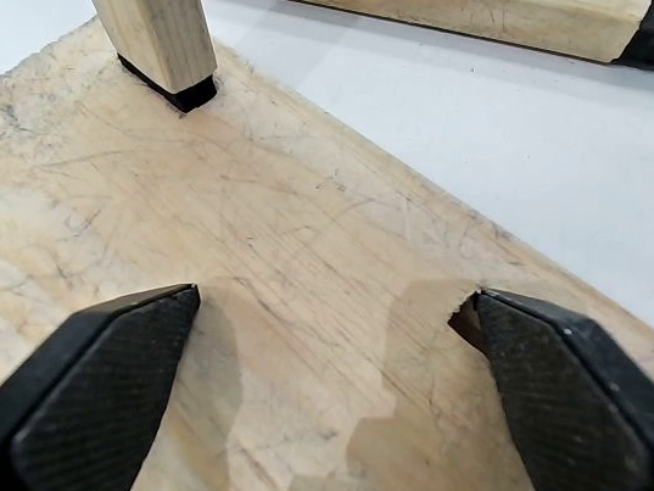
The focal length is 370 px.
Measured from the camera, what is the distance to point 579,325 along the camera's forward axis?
6.3 centimetres

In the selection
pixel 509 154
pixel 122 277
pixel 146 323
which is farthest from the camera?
pixel 509 154

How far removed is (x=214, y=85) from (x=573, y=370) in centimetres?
15.1

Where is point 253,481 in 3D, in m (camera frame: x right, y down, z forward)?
(-0.017, 0.054, 0.080)

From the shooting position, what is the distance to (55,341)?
64 millimetres

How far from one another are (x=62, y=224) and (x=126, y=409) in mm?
74

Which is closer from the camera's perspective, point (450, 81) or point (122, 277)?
point (122, 277)

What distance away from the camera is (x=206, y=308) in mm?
102

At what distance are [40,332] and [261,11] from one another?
17.1cm

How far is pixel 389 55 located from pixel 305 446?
0.16 meters

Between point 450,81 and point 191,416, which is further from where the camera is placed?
point 450,81

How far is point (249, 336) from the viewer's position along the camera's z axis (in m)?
0.10

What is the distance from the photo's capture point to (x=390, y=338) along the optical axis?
9.4cm

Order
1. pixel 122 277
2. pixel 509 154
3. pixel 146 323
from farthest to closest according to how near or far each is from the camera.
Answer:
1. pixel 509 154
2. pixel 122 277
3. pixel 146 323

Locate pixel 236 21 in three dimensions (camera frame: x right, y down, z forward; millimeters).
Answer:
(-42, -106, 189)

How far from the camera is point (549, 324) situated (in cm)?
6.5

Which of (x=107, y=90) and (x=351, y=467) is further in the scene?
(x=107, y=90)

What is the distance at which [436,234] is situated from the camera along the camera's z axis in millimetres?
114

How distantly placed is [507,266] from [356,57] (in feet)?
0.40

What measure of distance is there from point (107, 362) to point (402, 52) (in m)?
0.17

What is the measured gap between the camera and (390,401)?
8.6 centimetres

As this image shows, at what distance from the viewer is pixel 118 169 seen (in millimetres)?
134

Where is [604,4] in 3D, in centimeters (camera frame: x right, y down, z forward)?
(11.3, -9.7, 15.2)
